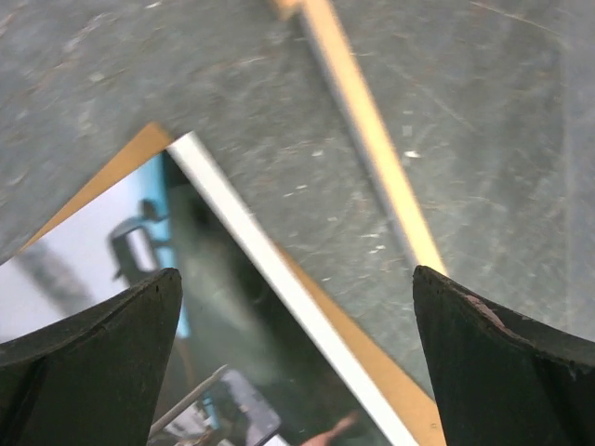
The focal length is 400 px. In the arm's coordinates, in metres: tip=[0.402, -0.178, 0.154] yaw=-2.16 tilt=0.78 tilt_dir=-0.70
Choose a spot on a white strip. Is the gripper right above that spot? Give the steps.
White strip: pixel (271, 269)
Where the gripper would land: (276, 228)
Error right in the picture ≈ -0.004 m
Error up in the picture ≈ -0.030 m
Picture right, in the arm's axes = (cos(yaw), sin(yaw)) = (cos(-2.16), sin(-2.16)) = (-0.556, -0.831)
Picture up, in the arm's axes = (-sin(yaw), cos(yaw)) = (0.831, -0.556)
Move = error right × picture right + error up × picture up = -0.004 × (-0.556, -0.831) + (-0.030) × (0.831, -0.556) = (-0.023, 0.020) m
Goal = tip + move = (0.402, -0.178) + (-0.023, 0.020) = (0.379, -0.158) m
Length of the move = √((-0.023)² + 0.020²) = 0.030 m
Lined up (within 0.02 m)? 0.030 ≥ 0.02, so no
